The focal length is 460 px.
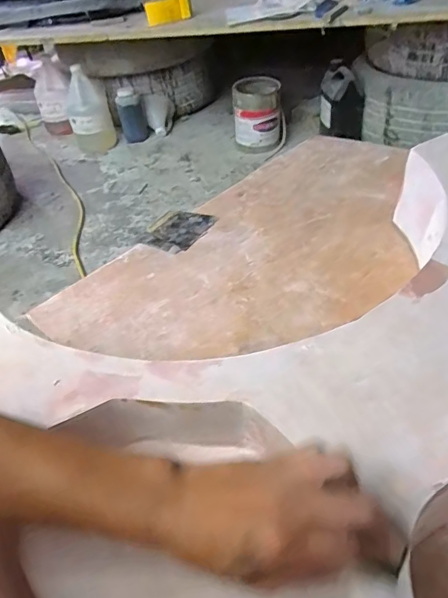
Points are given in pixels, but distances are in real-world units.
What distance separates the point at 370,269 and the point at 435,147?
20.6 cm

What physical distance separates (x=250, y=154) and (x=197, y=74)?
21.06 inches

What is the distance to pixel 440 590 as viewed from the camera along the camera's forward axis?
1.295 feet

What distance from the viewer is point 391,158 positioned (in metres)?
0.97

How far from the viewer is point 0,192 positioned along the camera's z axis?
1381mm

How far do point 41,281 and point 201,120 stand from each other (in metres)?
1.10

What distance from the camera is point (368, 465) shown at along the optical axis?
343 millimetres

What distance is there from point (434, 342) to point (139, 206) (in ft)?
3.82

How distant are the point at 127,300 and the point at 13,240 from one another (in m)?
0.82

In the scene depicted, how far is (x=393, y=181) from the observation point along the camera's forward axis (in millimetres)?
911

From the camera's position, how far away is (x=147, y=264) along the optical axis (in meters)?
0.77

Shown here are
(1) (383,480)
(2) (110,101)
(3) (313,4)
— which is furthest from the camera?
(2) (110,101)

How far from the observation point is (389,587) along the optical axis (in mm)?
287

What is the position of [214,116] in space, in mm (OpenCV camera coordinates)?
(-38, -762, 1940)

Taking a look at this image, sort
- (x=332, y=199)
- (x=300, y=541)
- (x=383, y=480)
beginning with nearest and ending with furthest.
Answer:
(x=300, y=541) → (x=383, y=480) → (x=332, y=199)

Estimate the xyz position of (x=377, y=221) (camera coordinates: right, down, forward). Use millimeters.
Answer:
(268, -135, 812)

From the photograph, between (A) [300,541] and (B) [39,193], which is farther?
(B) [39,193]

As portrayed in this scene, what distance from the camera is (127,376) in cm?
42.6

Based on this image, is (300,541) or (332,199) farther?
(332,199)

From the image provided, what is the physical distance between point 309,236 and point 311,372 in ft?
1.40

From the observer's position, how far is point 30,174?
1735 millimetres

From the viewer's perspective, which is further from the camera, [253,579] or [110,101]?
[110,101]

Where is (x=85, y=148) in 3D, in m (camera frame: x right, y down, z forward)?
(-0.535, -0.580, 1.789)
